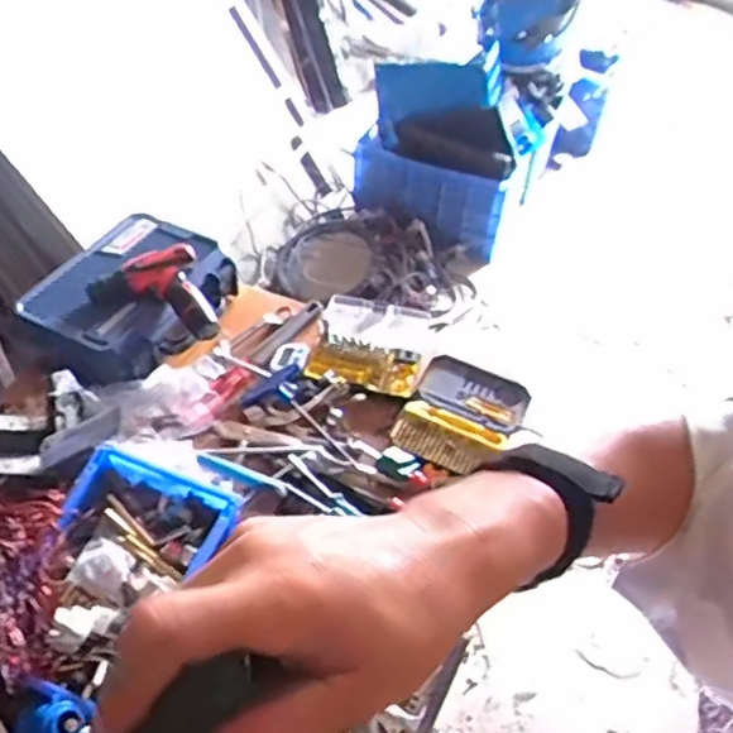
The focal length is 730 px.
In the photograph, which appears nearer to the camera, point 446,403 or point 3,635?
point 3,635

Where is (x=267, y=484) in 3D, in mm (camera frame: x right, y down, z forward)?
(-148, 176, 1087)

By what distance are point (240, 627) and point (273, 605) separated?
11 mm

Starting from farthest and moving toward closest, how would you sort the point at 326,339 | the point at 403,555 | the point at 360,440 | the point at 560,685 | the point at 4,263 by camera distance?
1. the point at 4,263
2. the point at 560,685
3. the point at 326,339
4. the point at 360,440
5. the point at 403,555

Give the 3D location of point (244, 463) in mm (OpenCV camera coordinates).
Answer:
(-190, 150, 1136)

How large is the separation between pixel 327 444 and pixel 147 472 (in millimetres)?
291

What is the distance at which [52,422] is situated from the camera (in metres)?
1.025

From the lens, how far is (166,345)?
124.4 centimetres

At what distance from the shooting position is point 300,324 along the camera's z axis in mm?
1386

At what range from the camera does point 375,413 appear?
127.5 centimetres

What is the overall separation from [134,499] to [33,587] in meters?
0.166

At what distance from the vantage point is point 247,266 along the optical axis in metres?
2.741

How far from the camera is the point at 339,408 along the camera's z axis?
1.228 meters

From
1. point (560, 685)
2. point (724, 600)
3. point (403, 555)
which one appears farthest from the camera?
point (560, 685)

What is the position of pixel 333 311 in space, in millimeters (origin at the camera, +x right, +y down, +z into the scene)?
(-65, -107, 1419)

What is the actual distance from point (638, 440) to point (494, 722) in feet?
4.878

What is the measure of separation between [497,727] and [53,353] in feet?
4.052

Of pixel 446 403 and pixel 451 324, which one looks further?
pixel 451 324

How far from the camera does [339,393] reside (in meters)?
1.266

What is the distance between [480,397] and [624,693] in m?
0.884

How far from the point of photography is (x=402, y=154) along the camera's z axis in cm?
284.1

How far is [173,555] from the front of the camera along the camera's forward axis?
963mm

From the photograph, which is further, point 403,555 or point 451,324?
point 451,324
